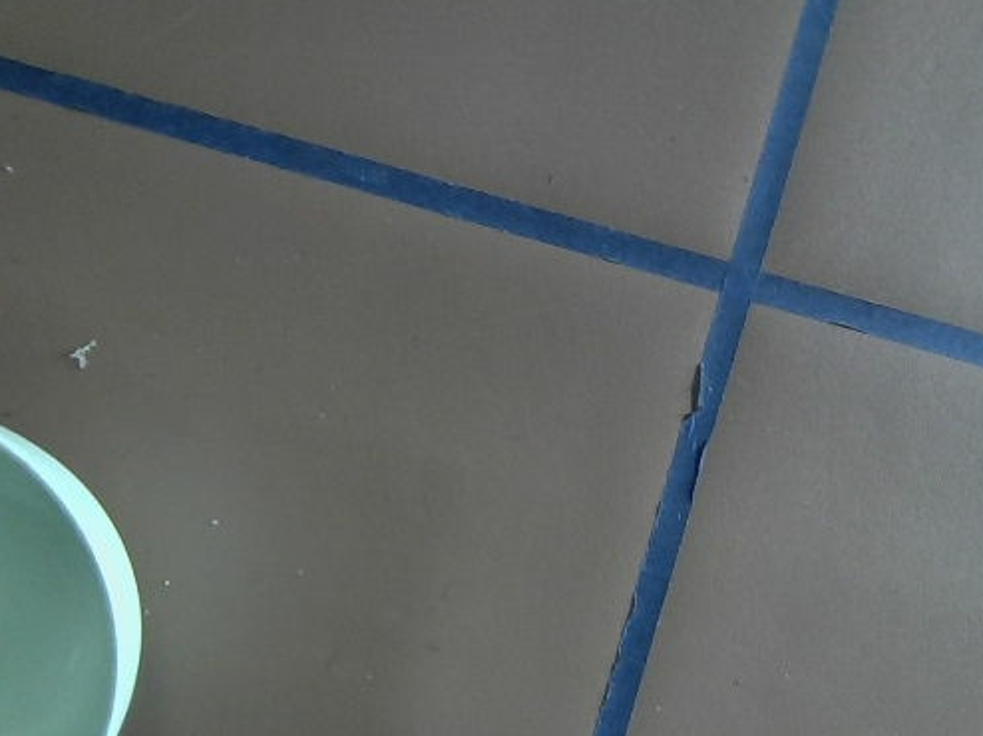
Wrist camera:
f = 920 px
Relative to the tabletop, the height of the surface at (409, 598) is 0.0 cm.
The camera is 28.9 cm above the tabletop.
